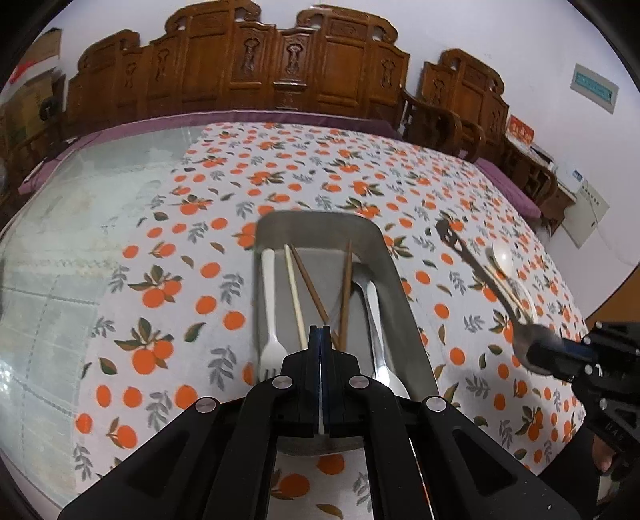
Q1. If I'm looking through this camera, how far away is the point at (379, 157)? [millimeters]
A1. 500 mm

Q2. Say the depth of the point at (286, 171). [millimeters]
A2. 389 mm

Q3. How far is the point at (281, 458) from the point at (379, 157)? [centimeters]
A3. 55.8 cm

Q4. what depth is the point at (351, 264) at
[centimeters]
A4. 26.3 cm

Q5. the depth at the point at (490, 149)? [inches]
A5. 46.6 in

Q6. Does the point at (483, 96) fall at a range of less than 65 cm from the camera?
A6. No

